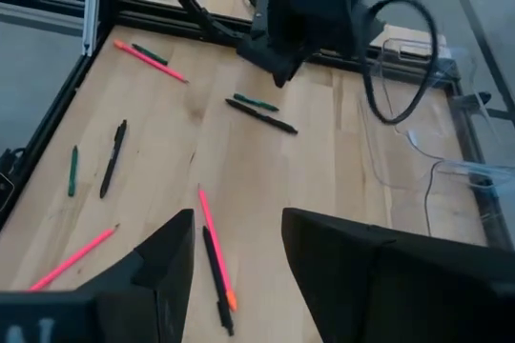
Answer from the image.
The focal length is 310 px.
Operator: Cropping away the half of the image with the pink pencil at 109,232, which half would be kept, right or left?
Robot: Right.
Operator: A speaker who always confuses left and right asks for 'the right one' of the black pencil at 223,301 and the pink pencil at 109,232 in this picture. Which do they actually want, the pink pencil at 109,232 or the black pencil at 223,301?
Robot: The pink pencil.
